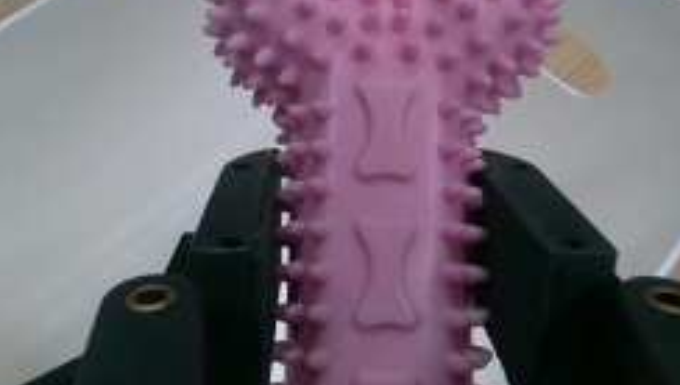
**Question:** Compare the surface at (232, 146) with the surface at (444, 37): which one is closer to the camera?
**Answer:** The surface at (444, 37) is closest.

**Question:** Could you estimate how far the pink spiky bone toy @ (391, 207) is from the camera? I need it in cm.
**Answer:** It's roughly 8.3cm from the lens.

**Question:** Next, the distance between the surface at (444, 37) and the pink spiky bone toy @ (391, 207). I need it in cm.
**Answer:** The distance is about 2.6cm.

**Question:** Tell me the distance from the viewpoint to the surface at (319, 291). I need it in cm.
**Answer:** Roughly 8.0cm.

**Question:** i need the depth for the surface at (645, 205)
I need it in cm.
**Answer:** It's roughly 22.7cm from the lens.

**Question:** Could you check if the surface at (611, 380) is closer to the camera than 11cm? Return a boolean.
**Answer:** True

